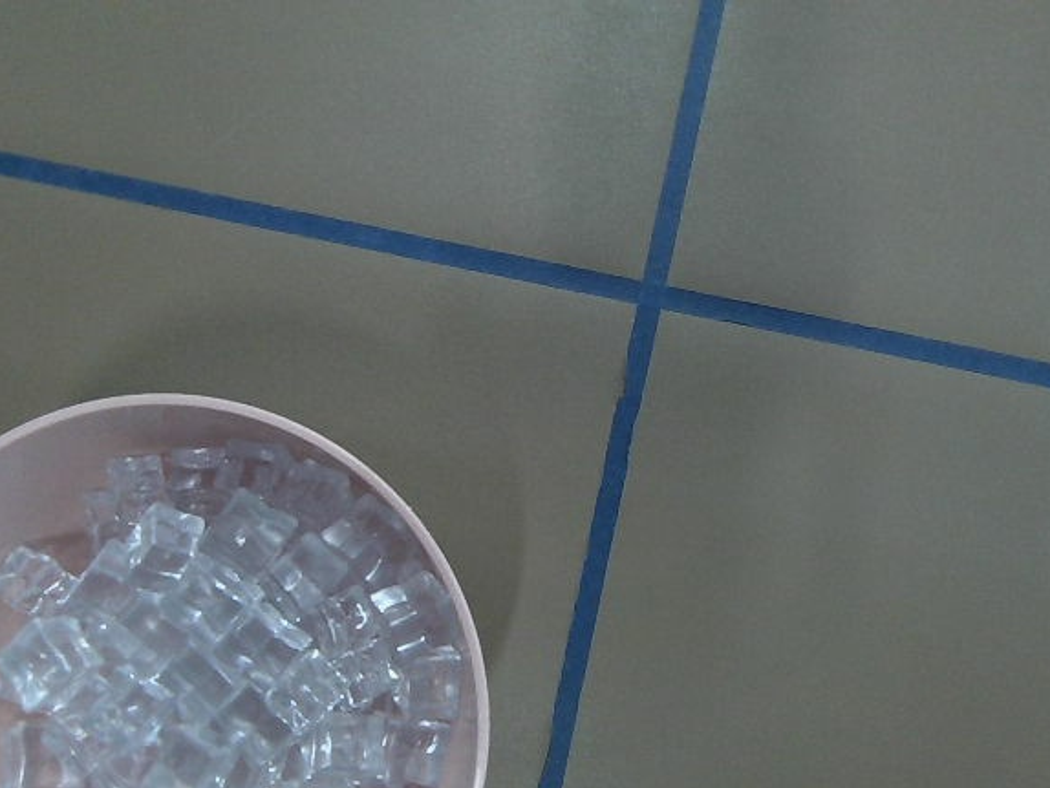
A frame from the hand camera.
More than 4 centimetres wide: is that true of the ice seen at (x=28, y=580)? no
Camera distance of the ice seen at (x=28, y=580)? 304 millimetres
